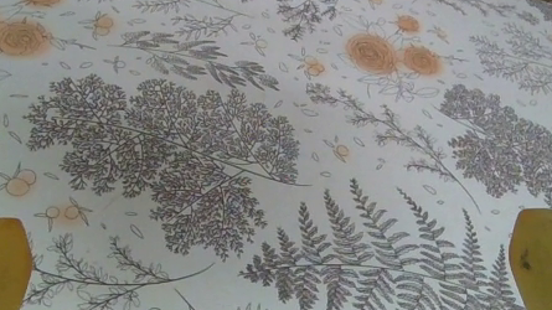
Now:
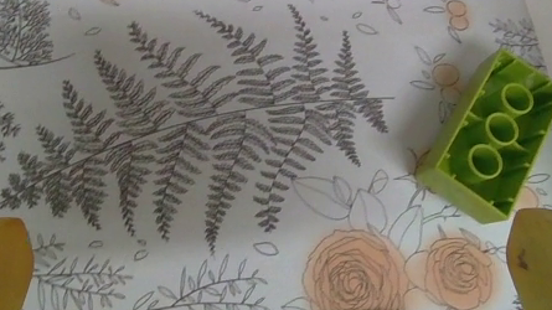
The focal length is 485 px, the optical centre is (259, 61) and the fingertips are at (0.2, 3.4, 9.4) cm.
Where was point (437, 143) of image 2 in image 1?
out of view
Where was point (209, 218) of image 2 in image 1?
out of view
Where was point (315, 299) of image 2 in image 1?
out of view
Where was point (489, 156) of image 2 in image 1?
out of view
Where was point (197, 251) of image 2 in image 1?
out of view
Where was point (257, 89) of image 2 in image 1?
[433, 263]
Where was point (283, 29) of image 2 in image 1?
[457, 225]
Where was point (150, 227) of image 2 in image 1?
out of view
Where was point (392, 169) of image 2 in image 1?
out of view
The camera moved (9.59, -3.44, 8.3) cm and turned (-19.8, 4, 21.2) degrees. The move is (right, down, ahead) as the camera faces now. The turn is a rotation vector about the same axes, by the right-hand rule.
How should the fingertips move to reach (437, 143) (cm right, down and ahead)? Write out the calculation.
Match in image 1: out of view, so can't triangulate
Estimated depth ≈ 20.0 cm
Right of the camera = (x − centre x) × depth / focal length = (437 − 259) × 20.0 / 485 = 7.3 cm
Down from the camera = (y − centre y) × depth / focal length = (143 − 61) × 20.0 / 485 = 3.4 cm
From the fingertips = (right, down, depth) − fingertips = (7.3, 3.4, 20.0) − (0.2, 3.4, 9.4) = (7.1, 0.0, 10.6) cm
Would closing now pinch that exact spot? no
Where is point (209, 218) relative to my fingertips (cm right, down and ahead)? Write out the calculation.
Match in image 1: out of view, so can't triangulate
Estimated depth ≈ 18.5 cm
Right of the camera = (x − centre x) × depth / focal length = (209 − 259) × 18.5 / 485 = -1.9 cm
Down from the camera = (y − centre y) × depth / focal length = (218 − 61) × 18.5 / 485 = 6.0 cm
From the fingertips = (right, down, depth) − fingertips = (-1.9, 6.0, 18.5) − (0.2, 3.4, 9.4) = (-2.1, 2.6, 9.1) cm
Would closing now pinch that exact spot? no
